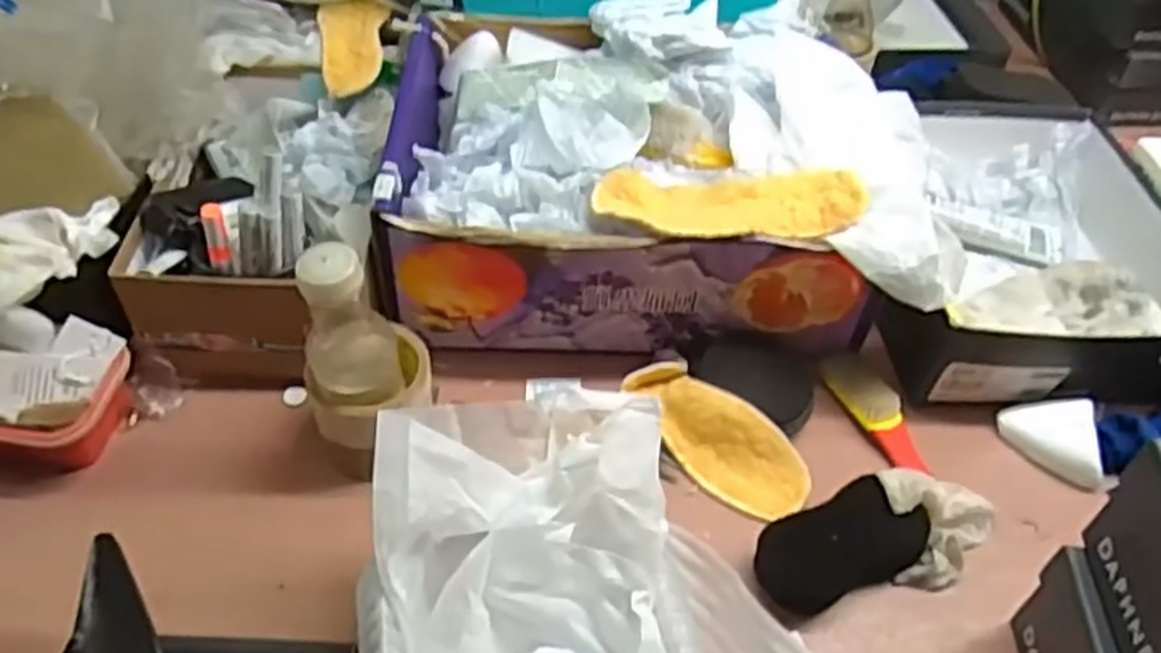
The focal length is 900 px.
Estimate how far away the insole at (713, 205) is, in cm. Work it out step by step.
Endpoints: (591, 203), (867, 205)
Real size ≈ 21.0 cm
Size in the image = √((867 - 591)² + (205 - 203)²) = 276 px
Distance from the camera = focal length × real size / size in the image = 900 × 21.0 / 276 = 68.5 cm
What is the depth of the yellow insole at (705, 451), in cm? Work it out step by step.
Endpoints: (639, 369), (798, 511)
Real size ≈ 16.8 cm
Size in the image = √((798 - 639)² + (511 - 369)²) = 213 px
Distance from the camera = focal length × real size / size in the image = 900 × 16.8 / 213 = 71.0 cm
